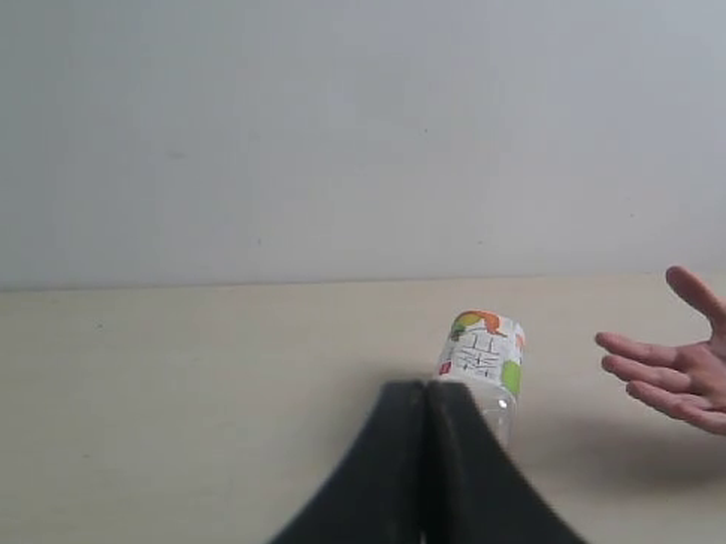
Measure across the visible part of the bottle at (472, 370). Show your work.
Actual span: about 5.9 cm
Edges: (439, 363), (520, 382)
Span in the image = sqrt((520 - 439)^2 + (382 - 363)^2) = 83 px
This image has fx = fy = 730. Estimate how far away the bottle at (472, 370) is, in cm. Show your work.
Distance from the camera = focal length * actual span / span in the image = 730 * 5.9 / 83 = 51.9 cm
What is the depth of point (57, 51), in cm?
55.0
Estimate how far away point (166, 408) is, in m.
0.498
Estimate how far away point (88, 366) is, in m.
0.528
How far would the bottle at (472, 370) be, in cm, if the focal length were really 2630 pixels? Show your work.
Distance from the camera = focal length * actual span / span in the image = 2630 * 5.9 / 83 = 187.0 cm
